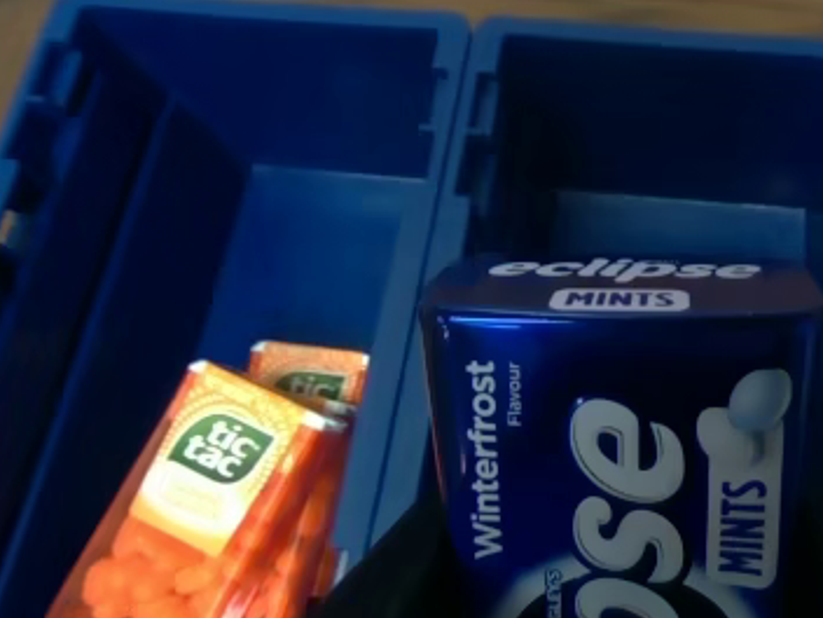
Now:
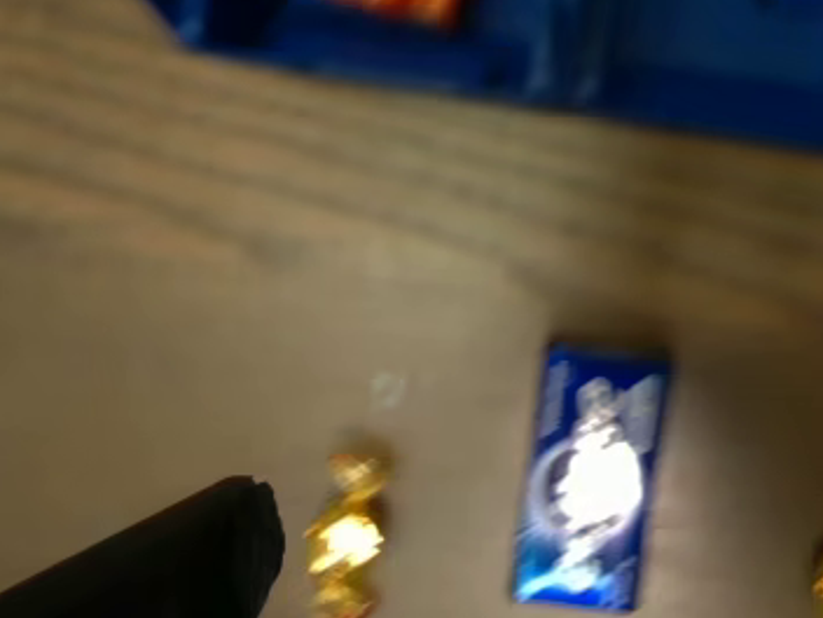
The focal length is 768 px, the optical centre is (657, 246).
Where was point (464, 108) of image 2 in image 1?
out of view
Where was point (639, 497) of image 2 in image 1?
out of view
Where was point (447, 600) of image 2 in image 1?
out of view
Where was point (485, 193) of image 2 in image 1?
out of view
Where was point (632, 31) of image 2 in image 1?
hidden
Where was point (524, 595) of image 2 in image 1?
out of view
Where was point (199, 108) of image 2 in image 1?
out of view
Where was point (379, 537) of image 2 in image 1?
out of view
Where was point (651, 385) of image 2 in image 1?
out of view
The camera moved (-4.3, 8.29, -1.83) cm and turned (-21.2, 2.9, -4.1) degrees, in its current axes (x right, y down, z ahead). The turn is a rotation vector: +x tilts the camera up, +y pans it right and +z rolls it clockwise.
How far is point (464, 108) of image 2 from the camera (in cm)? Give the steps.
In image 1: out of view, so can't triangulate
Estimated depth ≈ 24.1 cm
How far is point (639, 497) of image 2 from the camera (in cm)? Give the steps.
In image 1: out of view, so can't triangulate
Estimated depth ≈ 22.1 cm
